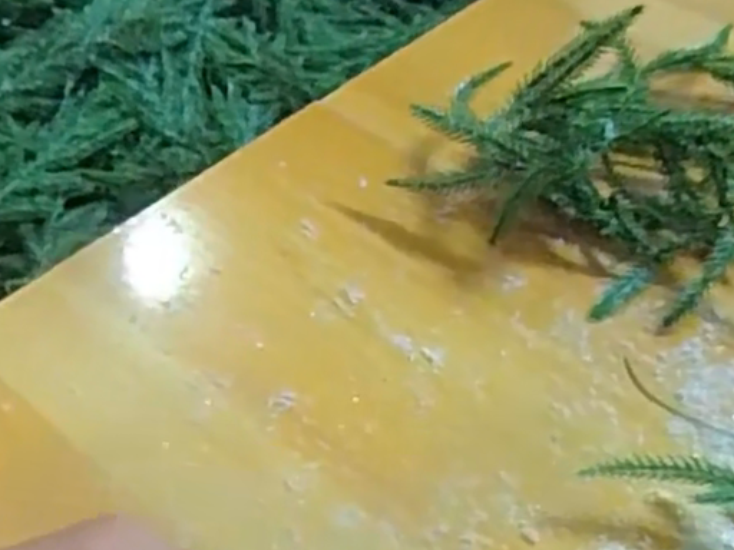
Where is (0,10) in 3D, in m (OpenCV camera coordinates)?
(-0.295, -0.213, 0.780)

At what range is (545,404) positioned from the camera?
0.383 m

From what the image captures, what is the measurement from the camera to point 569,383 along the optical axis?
39.0 centimetres

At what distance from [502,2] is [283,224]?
0.237 metres

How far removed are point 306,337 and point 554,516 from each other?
0.403 feet

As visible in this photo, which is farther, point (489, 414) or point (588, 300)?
point (588, 300)

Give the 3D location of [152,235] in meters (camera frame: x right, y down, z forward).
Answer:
(-0.097, -0.018, 0.442)

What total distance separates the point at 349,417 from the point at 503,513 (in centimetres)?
6.9

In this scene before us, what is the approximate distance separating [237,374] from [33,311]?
0.305ft

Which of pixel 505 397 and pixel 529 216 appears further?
pixel 529 216

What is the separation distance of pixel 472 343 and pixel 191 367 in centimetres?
11.4

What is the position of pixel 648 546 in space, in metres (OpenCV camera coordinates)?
(0.097, 0.093, 0.341)

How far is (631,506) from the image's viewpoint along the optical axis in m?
0.350

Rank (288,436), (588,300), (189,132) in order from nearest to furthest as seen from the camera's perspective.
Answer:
1. (288,436)
2. (588,300)
3. (189,132)

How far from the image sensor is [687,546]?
34.0cm

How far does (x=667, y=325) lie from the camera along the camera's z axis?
412 mm

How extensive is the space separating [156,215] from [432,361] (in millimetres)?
148

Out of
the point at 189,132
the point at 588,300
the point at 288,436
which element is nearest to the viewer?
the point at 288,436

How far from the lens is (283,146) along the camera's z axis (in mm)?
492

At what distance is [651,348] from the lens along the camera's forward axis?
0.403 m

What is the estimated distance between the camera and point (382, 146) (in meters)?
0.488

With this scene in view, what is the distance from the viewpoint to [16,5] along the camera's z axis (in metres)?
0.780
